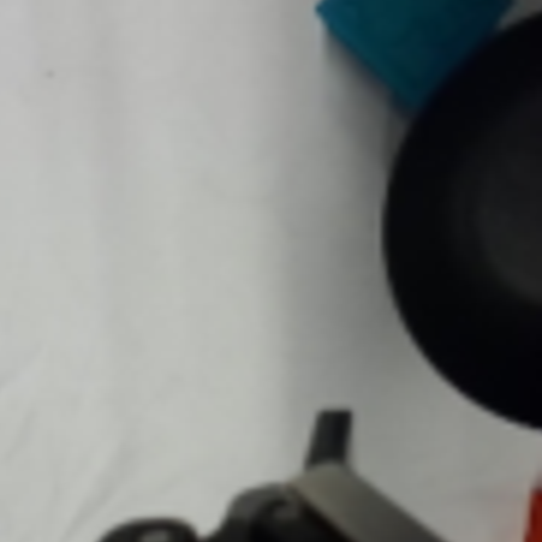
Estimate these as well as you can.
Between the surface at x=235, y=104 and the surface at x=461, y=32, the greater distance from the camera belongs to the surface at x=235, y=104.
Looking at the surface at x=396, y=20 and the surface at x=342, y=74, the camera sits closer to the surface at x=396, y=20.
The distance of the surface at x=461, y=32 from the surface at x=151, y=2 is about 146 mm.
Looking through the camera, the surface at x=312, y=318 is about 363 mm away.
